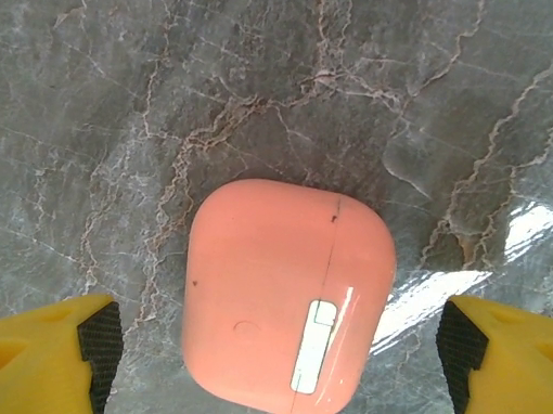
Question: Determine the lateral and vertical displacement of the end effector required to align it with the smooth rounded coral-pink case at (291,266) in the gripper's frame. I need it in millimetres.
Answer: 2mm right and 14mm up in the gripper frame.

